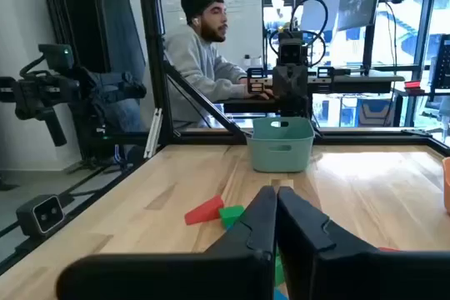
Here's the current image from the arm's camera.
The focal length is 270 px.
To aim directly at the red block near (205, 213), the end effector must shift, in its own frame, down.
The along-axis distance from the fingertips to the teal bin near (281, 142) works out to 0.43 meters.
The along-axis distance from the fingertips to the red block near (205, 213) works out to 0.27 meters.
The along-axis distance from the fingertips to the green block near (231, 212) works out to 0.25 meters.
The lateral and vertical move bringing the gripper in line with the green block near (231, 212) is 0.04 meters left and 0.18 meters down.
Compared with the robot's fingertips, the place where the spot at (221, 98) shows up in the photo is higher.
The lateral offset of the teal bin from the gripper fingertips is 0.05 meters right.
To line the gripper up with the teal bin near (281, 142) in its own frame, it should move 0.05 meters right and 0.12 meters down.
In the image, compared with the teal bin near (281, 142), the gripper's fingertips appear lower.
